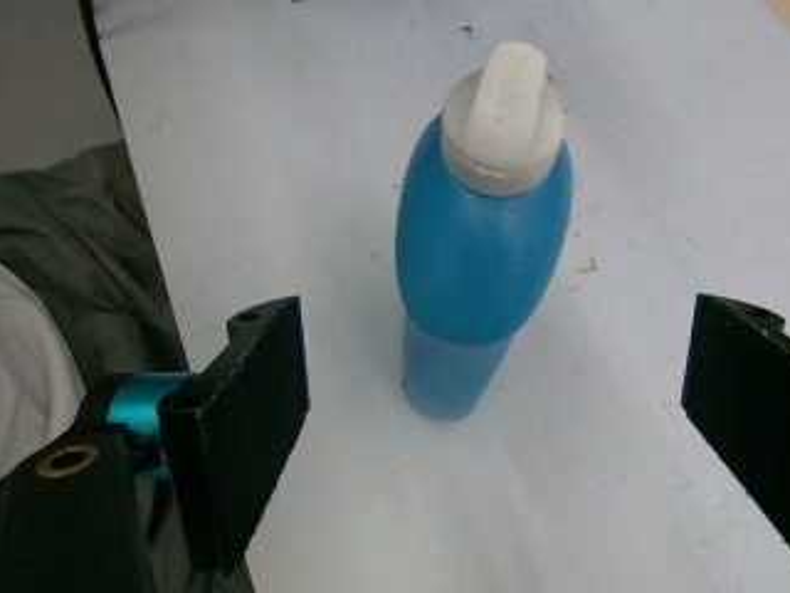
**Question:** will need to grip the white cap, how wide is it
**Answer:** About 3.0 cm across.

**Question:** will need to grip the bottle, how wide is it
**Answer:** About 4.9 cm across.

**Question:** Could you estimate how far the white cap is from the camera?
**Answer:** The camera is 12.8 cm from the white cap.

